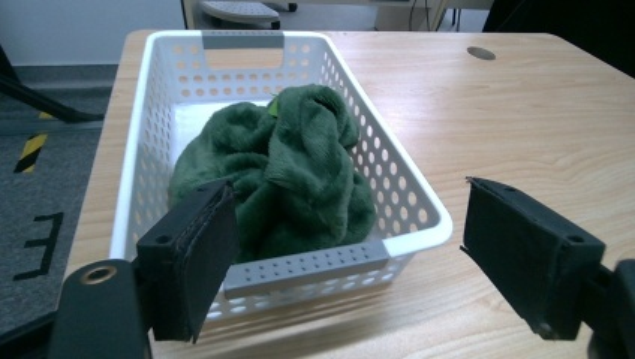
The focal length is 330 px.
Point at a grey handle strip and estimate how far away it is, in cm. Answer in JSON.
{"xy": [258, 277], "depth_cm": 14.6}
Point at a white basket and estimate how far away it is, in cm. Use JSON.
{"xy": [186, 89], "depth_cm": 33.1}
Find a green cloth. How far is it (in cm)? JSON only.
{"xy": [304, 208], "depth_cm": 18.1}
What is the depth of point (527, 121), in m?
0.411
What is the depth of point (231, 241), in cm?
9.4
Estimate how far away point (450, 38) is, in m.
0.576
